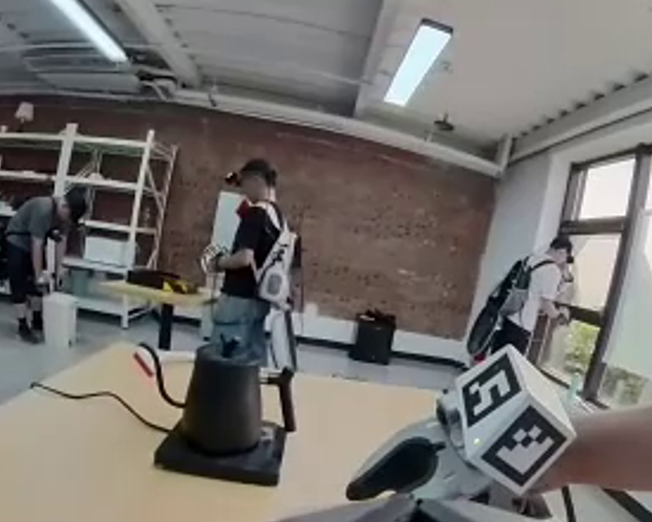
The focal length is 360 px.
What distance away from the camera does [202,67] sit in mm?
3876

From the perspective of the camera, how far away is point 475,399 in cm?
23.3

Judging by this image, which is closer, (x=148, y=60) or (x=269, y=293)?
(x=269, y=293)

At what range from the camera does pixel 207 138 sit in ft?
13.63

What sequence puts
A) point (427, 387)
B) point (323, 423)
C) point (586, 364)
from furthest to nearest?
point (427, 387) → point (586, 364) → point (323, 423)

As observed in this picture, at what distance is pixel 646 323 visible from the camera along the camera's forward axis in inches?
74.50

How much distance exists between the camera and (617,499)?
141.5 centimetres

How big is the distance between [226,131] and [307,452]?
4.13 metres

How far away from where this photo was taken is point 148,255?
4.13m

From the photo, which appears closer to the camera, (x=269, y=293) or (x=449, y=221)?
(x=269, y=293)

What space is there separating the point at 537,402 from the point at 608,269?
3171 millimetres

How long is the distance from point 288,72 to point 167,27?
1.24 metres

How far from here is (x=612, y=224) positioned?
8.015 ft

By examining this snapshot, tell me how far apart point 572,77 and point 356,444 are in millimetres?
3034

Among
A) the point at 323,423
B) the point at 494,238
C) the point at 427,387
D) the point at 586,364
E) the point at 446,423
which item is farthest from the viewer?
the point at 494,238

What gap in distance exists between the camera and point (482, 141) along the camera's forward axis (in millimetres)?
4102

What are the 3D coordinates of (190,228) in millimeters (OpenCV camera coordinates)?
(-1551, -386, 4198)

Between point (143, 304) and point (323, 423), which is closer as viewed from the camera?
point (323, 423)

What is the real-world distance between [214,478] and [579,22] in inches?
109.43

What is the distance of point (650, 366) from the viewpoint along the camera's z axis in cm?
175.0

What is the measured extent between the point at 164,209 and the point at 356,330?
2.59 meters

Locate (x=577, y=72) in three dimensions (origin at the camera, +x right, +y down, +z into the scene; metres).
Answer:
(1.778, -1.520, 2.182)

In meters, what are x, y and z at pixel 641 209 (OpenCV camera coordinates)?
(2.421, -0.517, 2.159)
